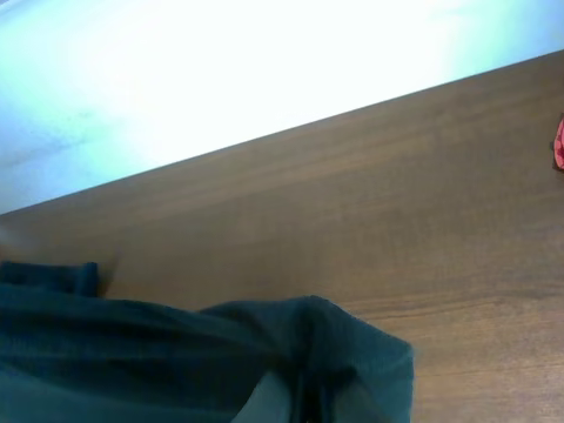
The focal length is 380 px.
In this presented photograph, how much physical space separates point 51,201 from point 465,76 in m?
0.962

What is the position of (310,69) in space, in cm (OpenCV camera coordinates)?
(5.2, -24.8, 66.5)

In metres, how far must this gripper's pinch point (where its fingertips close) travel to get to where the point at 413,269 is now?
0.441

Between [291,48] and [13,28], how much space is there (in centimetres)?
43.5

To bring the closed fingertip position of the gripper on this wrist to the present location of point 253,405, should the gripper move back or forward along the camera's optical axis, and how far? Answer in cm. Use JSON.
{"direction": "back", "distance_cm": 3.6}

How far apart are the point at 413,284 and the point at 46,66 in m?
0.690

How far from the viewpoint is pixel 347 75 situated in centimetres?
67.3

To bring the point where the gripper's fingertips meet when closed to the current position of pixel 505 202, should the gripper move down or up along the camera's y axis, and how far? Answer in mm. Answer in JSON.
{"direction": "up", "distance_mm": 47}

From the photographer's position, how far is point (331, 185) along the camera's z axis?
64.0cm

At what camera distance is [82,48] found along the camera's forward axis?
25.36 inches

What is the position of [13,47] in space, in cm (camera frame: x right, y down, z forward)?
(-43.4, -26.6, 64.5)

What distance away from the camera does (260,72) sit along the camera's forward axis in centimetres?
67.2

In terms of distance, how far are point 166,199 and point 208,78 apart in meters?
0.259

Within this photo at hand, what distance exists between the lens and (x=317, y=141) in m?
0.714

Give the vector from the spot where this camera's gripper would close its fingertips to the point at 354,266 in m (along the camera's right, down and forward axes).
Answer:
(0.097, 0.043, 0.444)

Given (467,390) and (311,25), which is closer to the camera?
(467,390)

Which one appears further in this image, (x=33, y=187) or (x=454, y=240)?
(x=33, y=187)

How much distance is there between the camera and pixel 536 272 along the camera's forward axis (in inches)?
17.14

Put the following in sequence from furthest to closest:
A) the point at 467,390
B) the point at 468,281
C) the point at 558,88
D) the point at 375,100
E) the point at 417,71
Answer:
1. the point at 375,100
2. the point at 417,71
3. the point at 558,88
4. the point at 468,281
5. the point at 467,390

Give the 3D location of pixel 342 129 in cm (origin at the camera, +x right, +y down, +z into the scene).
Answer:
(11.4, -15.3, 70.7)

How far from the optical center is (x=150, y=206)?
0.799 meters

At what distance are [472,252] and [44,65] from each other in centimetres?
74.2

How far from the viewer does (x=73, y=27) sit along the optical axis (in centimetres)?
61.5

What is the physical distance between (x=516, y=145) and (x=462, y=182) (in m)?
0.102

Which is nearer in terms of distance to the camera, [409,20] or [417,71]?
[409,20]

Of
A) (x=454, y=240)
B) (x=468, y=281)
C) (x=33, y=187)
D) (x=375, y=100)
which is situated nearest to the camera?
(x=468, y=281)

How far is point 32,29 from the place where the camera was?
0.621 meters
